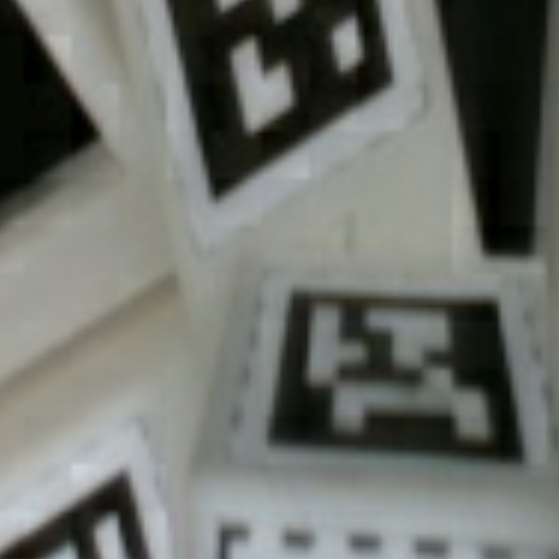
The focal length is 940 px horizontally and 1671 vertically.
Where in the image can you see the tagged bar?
(395, 544)

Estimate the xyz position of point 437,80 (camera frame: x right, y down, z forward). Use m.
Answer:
(0.017, -0.012, 0.098)

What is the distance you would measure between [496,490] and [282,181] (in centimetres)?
4.1

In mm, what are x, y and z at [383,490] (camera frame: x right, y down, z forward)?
(7, 8, 65)

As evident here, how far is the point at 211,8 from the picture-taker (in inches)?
3.86

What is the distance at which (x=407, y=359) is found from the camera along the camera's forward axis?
3.00 inches

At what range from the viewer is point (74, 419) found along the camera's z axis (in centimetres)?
10.8

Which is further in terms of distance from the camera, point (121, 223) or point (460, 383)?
point (121, 223)

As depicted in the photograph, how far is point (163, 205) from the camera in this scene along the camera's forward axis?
0.102 meters

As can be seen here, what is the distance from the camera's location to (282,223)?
102 millimetres

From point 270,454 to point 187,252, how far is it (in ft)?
0.124

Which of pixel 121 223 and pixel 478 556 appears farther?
pixel 121 223

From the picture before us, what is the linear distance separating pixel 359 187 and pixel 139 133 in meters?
0.027

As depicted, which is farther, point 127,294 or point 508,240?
point 508,240

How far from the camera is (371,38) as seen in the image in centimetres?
9.8

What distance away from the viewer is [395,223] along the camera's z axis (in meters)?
0.102

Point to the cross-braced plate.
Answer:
[2, 98]

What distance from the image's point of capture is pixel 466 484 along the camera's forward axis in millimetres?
65

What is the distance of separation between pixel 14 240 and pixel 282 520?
0.197ft
